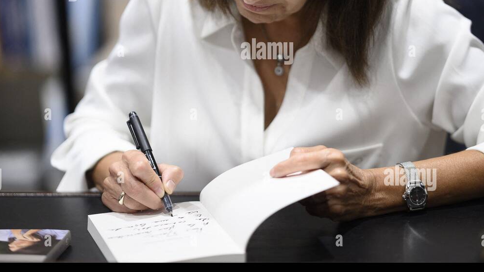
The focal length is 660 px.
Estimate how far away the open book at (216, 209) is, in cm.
89.7
